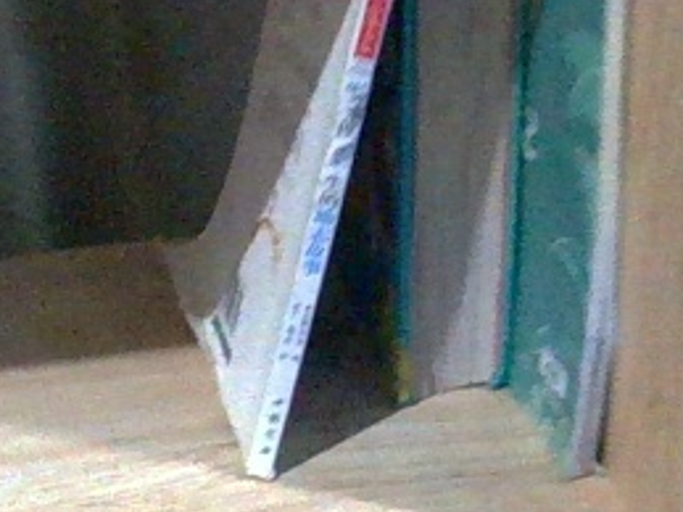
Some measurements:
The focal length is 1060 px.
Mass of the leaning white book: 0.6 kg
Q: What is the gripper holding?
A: Nothing that can be seen
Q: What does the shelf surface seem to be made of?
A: It seems to be made of light-coloured wood.
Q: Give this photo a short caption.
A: A few books stand and lean in the sunlit corner of a shelf.
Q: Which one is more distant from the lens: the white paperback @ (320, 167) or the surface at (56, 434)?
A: The surface at (56, 434) lies farther out.
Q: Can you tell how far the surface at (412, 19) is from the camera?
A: The surface at (412, 19) sits about 38.6 cm away.
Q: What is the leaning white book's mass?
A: The leaning white book has a mass of 0.6 kg.
